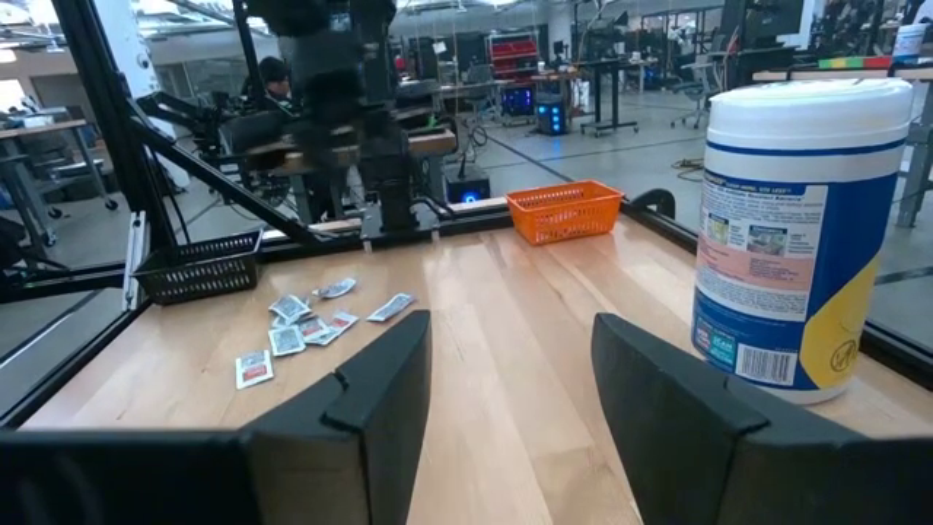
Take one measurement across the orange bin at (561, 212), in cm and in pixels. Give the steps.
Actual size ≈ 15.3 cm
Opposite edges: (513, 220), (620, 203)
Size in pixels = √((620 - 513)² + (220 - 203)²) = 108 px
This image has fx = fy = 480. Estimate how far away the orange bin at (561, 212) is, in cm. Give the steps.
Distance = focal length · actual size / size in pixels = 480 · 15.3 / 108 = 68.0 cm
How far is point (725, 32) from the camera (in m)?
3.171
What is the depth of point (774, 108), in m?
0.268
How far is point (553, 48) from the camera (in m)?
4.440
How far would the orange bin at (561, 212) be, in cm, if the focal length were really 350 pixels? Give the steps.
Distance = focal length · actual size / size in pixels = 350 · 15.3 / 108 = 49.6 cm
